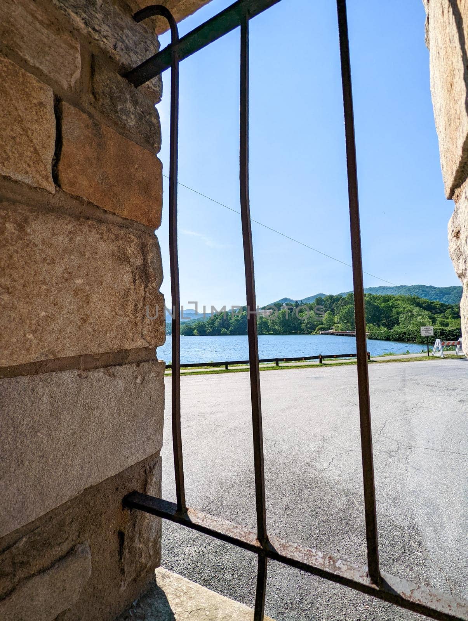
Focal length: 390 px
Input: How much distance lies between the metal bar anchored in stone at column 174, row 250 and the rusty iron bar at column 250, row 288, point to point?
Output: 5.7 inches.
